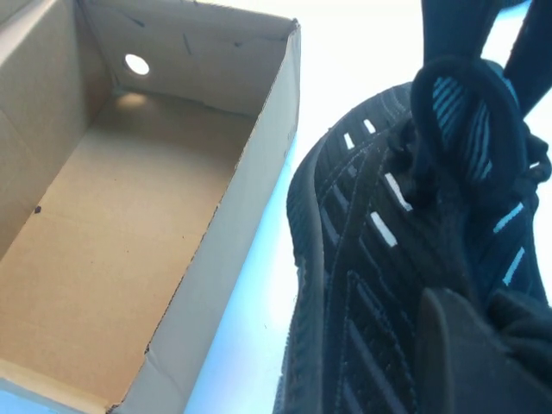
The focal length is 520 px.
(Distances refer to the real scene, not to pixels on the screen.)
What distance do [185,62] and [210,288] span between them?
0.238 meters

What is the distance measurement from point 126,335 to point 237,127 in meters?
0.228

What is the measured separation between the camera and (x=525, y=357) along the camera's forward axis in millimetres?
89

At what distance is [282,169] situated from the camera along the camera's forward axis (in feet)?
1.615

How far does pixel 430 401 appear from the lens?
0.230ft

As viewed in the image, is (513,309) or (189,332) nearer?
(513,309)

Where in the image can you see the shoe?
[362,260]

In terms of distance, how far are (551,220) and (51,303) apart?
0.423 metres

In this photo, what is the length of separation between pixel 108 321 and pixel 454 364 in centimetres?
38.3

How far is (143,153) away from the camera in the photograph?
510 mm

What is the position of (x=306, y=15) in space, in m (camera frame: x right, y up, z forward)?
(0.038, 0.233, 0.605)

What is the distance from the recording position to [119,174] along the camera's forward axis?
1.635 feet

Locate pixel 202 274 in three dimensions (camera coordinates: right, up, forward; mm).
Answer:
(-45, -36, 334)

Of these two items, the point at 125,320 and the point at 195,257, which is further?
the point at 125,320

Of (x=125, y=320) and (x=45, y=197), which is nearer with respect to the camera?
(x=125, y=320)

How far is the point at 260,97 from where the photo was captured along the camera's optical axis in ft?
1.634

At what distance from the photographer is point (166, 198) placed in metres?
0.482

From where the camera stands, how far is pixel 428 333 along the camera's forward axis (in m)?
0.091
